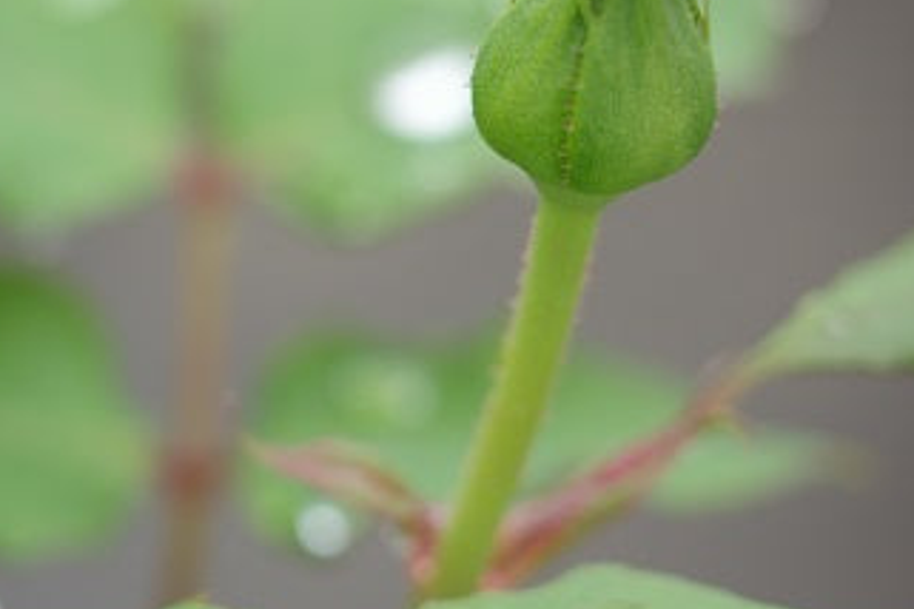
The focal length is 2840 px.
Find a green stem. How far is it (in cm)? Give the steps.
Position in the image: (516, 388)
Edges: (451, 596), (579, 200)
Size in the image = √((579 - 451)² + (596 - 200)²) = 416 px
Actual size ≈ 2.3 cm
Distance = focal length · actual size / size in the image = 2840 · 2.3 / 416 = 15.7 cm
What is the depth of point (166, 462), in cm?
22.9
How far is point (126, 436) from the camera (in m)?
0.231
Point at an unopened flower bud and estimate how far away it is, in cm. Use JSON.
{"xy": [616, 18], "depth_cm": 13.7}
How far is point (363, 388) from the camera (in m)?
0.231
